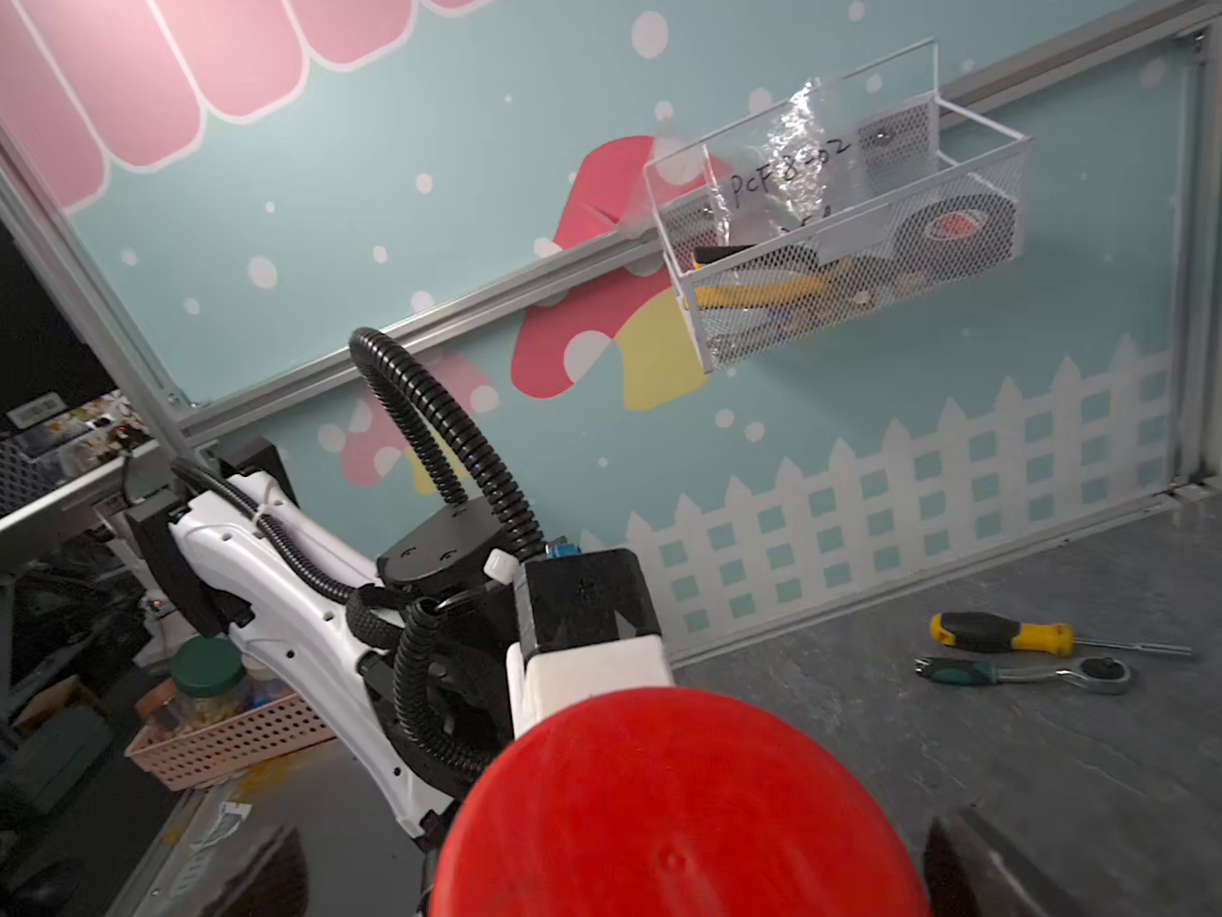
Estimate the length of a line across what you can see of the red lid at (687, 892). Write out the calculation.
True size ≈ 6.0 cm
Edges: (433, 892), (922, 892)
Apparent size = 922 − 433 = 489 px
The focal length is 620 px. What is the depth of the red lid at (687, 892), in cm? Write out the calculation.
Depth = focal length × true size ÷ apparent size = 620 × 6.0 ÷ 489 = 7.6 cm
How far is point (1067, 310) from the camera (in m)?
0.632
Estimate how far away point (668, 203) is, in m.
0.542
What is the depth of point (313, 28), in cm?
52.0
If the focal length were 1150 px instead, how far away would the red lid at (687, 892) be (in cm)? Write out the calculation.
Depth = focal length × true size ÷ apparent size = 1150 × 6.0 ÷ 489 = 14.1 cm
